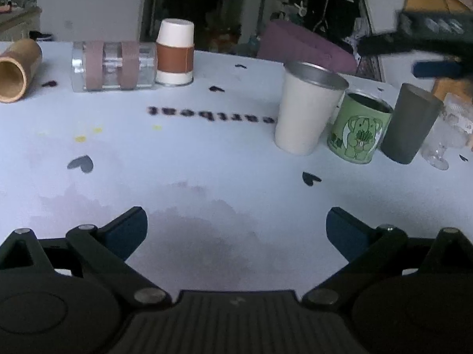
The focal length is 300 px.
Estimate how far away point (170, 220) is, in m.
0.234
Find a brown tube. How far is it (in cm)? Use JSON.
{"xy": [13, 76], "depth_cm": 33.4}
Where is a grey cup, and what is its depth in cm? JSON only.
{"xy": [409, 129], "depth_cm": 37.3}
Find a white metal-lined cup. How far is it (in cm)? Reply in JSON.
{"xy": [306, 111], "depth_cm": 32.3}
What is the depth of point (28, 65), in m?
0.333
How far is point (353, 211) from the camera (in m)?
0.288
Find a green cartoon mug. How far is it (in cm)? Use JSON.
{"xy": [359, 129], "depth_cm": 35.1}
